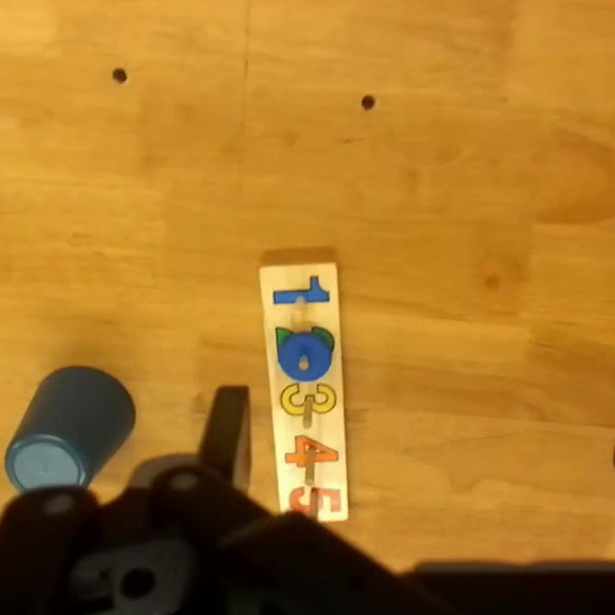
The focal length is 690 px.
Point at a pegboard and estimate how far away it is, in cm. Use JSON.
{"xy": [322, 426], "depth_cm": 53.1}
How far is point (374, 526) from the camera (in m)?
0.573
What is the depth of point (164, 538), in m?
0.108
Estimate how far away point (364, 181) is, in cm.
46.8
